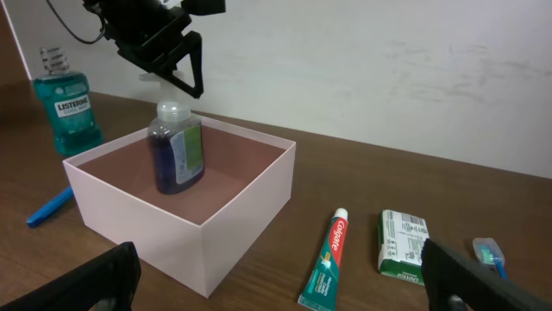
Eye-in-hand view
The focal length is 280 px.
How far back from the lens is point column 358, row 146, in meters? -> Somewhere near 0.59m.
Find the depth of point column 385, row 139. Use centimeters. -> 59cm.
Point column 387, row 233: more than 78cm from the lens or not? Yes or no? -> No.
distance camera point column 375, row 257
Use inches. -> It's 13in away.
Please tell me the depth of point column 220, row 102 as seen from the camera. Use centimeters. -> The depth is 69cm.
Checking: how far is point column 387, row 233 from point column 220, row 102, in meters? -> Best guess: 0.50m.
